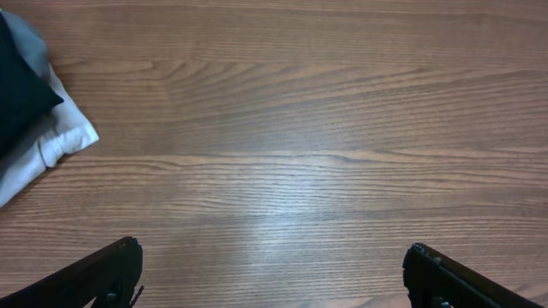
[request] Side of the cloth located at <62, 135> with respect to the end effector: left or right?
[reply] In this image, the cloth located at <62, 135> sits on the gripper's left.
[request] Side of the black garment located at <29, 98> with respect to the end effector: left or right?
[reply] In this image, the black garment located at <29, 98> sits on the gripper's left.
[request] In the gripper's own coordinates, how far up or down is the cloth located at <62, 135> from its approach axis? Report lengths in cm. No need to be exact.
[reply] The TCP, moving up or down in the gripper frame to center on the cloth located at <62, 135>, needs to go 3 cm down.
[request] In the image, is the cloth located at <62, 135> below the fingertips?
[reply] No.
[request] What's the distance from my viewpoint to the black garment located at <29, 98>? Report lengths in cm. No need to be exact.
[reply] The distance between the camera and the black garment located at <29, 98> comes out to 22 cm.
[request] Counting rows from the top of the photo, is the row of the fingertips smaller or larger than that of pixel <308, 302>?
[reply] The row number is smaller for the fingertips.
